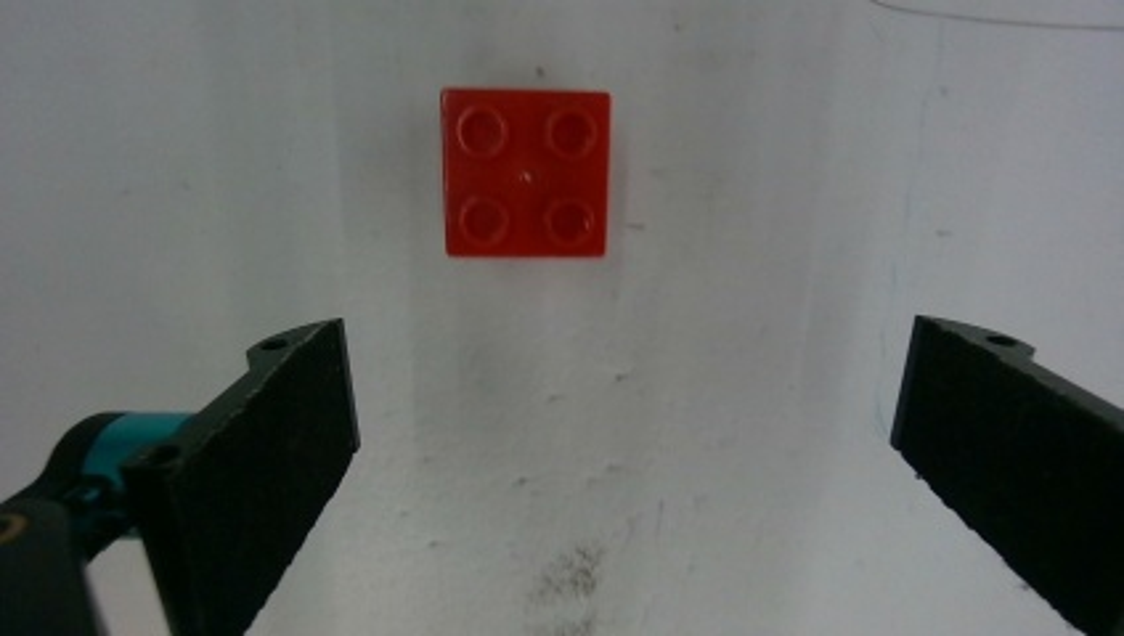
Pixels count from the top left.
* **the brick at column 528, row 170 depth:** 13 centimeters
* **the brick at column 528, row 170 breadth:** 4 centimeters
